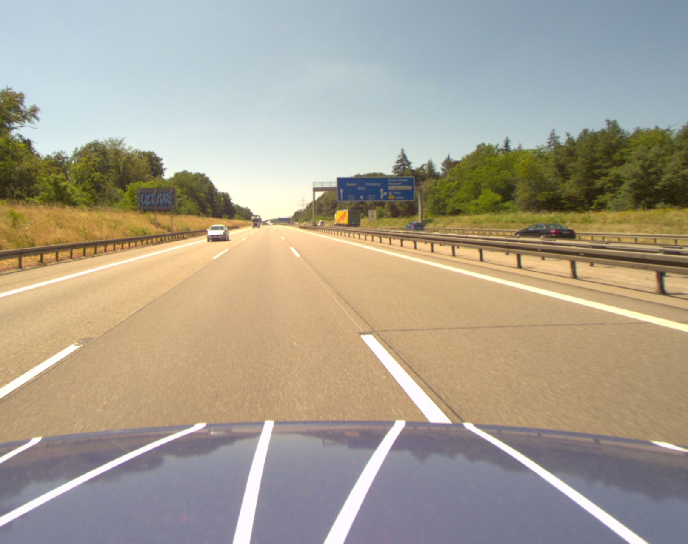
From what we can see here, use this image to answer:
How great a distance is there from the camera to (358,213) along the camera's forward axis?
248ft

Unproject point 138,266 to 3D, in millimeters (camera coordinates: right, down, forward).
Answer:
(-8349, -153, 14396)

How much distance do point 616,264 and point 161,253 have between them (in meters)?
21.6

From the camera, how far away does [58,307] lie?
7.24 metres

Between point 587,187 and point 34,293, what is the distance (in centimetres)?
6423

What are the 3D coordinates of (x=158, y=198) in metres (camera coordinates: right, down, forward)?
(-21.57, -8.40, 40.95)

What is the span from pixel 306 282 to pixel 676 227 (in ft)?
26.7

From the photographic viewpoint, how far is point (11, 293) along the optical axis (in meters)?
8.75

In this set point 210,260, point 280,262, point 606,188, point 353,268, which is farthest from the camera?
point 606,188

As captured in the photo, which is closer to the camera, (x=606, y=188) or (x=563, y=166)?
(x=606, y=188)

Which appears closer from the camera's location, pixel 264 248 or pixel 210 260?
pixel 210 260

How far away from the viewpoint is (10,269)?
42.1 ft

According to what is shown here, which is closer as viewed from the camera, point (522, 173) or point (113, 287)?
point (113, 287)

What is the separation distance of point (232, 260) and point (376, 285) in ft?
27.6

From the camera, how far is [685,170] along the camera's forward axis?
133 feet

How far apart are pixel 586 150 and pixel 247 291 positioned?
2447 inches

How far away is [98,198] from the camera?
5855 centimetres

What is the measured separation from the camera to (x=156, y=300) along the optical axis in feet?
26.7

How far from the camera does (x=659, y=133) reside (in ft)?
175

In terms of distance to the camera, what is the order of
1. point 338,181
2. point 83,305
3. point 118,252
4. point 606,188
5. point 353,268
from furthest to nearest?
1. point 338,181
2. point 606,188
3. point 118,252
4. point 353,268
5. point 83,305

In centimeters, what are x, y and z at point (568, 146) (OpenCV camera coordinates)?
(3161, -1863, 6228)

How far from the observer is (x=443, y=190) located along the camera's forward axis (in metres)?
83.3

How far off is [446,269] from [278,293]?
5.77 m
